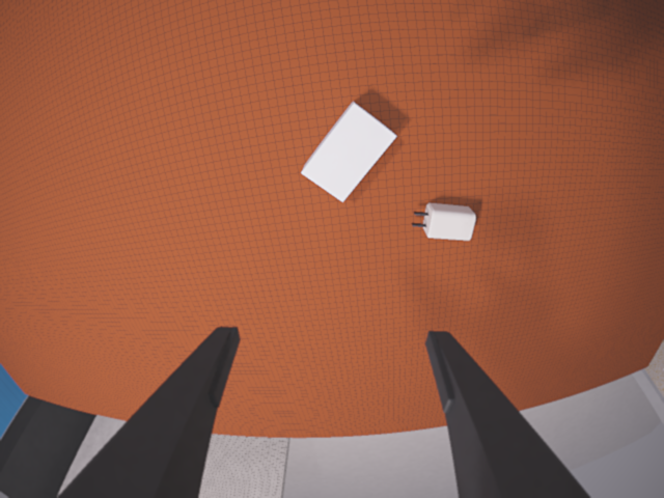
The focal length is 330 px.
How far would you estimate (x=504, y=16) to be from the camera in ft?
0.754

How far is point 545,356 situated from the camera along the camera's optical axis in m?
0.444

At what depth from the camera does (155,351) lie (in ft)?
1.499

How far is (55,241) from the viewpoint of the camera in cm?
36.5

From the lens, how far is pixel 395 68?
0.872 feet

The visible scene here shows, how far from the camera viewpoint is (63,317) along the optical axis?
44.1cm

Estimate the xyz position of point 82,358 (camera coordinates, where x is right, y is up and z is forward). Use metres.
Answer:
(-0.490, -0.215, 0.492)

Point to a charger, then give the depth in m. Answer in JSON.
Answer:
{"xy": [447, 221], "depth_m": 0.309}

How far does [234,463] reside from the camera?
4.177ft

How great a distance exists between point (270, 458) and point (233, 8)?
1.603 m

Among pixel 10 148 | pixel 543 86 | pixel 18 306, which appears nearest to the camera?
pixel 543 86

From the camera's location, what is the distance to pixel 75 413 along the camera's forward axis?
5.119ft

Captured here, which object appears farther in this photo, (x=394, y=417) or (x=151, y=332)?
(x=394, y=417)

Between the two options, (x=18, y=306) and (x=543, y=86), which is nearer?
(x=543, y=86)

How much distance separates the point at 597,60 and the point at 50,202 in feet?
2.303

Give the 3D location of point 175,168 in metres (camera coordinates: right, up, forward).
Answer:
(-0.166, 0.085, 0.316)

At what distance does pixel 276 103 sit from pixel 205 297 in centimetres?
25.3

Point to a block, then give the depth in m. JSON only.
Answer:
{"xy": [348, 151], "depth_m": 0.275}

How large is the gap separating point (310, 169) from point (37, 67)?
0.381m
